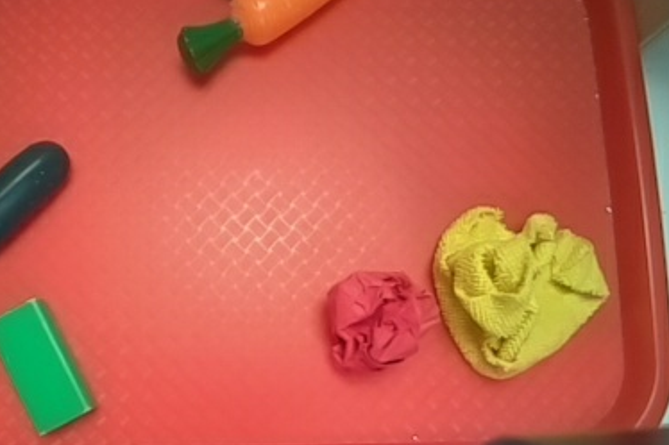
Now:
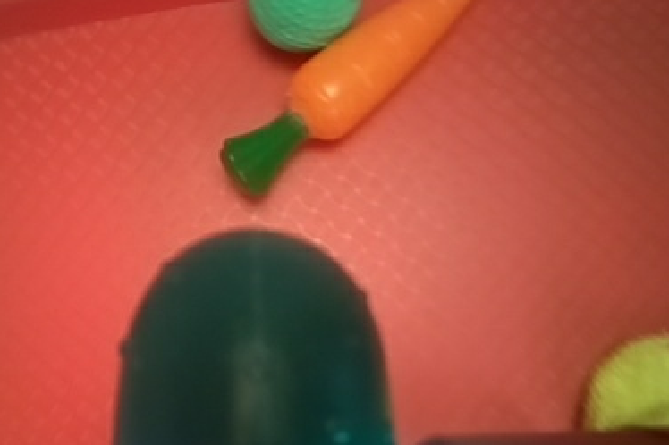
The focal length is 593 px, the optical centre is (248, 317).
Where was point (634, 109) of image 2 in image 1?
[482, 53]
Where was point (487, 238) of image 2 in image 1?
[368, 130]
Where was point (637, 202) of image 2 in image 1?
[481, 117]
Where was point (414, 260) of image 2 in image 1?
[313, 140]
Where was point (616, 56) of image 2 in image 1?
[471, 16]
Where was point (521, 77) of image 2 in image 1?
[401, 23]
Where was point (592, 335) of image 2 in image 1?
[443, 207]
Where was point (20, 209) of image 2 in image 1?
[19, 77]
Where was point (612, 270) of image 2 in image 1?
[460, 162]
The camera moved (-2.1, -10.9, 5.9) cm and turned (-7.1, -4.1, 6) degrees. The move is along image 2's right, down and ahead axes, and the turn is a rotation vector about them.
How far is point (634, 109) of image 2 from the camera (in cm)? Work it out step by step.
Same point in image 1: (482, 53)
Lens distortion: too large to triangulate
Estimated depth: about 21.7 cm
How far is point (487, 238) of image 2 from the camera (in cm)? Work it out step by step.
Same point in image 1: (368, 130)
Lens distortion: small
Corrected for the turn = (368, 130) rotated by (7.1, 4.1, -6) degrees = (394, 27)
Shift in y = 27 - 238 = -211 px
Pixels from centre = 27 - 317 = -290 px
Depth = (focal length * move down - pixels from centre * move ahead) / shift = (593 * (-10.9) - (-290) * 5.9) / (-211) = (-6463.7 - (-1711)) / (-211) = -4752.7 / (-211) = 22.5 cm
